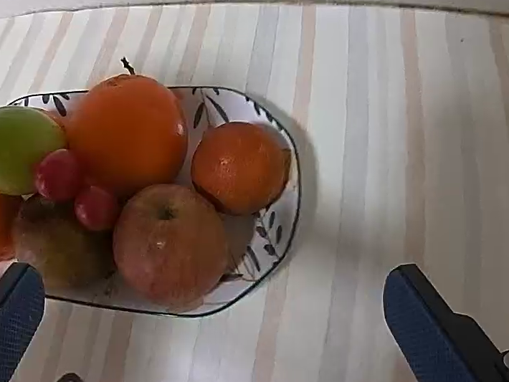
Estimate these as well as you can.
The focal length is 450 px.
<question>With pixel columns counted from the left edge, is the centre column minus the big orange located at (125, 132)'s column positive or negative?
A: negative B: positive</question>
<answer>B: positive</answer>
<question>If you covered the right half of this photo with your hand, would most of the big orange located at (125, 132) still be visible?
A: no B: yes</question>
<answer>B: yes</answer>
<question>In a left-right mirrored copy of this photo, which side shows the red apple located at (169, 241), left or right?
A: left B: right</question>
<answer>B: right</answer>
